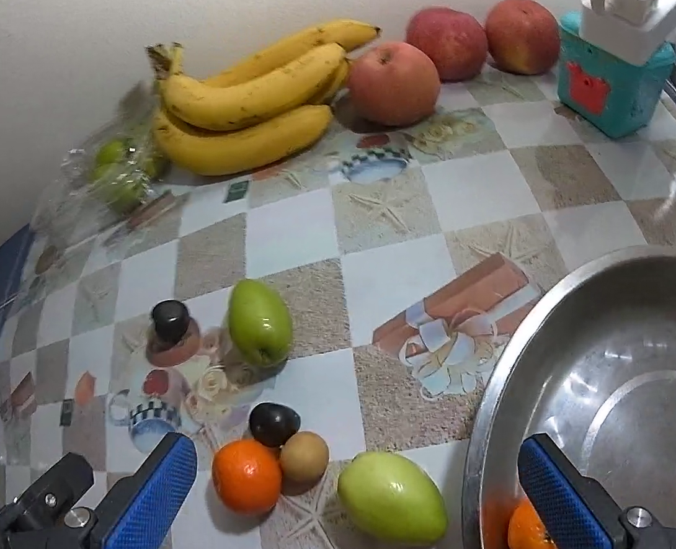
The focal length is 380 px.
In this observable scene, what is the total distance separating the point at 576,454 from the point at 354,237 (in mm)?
185

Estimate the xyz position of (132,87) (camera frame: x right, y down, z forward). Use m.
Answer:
(-0.243, -0.231, 0.367)

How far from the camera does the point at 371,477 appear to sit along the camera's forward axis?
0.468 feet

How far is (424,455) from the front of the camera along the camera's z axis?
0.171 metres

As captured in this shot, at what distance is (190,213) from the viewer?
1.023ft

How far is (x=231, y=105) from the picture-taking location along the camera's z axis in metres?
0.278

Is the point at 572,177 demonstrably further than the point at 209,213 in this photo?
No

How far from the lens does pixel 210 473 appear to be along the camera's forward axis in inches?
7.79

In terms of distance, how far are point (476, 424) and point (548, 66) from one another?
32.9 cm

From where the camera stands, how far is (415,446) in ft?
0.574

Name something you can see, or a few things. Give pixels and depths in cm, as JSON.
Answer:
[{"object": "orange", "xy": [245, 476], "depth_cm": 15.8}, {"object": "bench", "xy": [400, 223], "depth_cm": 24.3}, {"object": "steel bowl", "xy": [660, 422], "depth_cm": 13.7}]

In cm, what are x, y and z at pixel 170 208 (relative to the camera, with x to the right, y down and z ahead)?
(-15.6, -6.5, 32.9)

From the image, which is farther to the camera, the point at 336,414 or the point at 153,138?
the point at 153,138

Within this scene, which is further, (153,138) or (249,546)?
(153,138)

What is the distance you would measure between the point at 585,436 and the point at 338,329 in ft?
0.494

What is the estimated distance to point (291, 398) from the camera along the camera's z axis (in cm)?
20.6

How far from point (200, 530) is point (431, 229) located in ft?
0.777

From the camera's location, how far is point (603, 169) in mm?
222
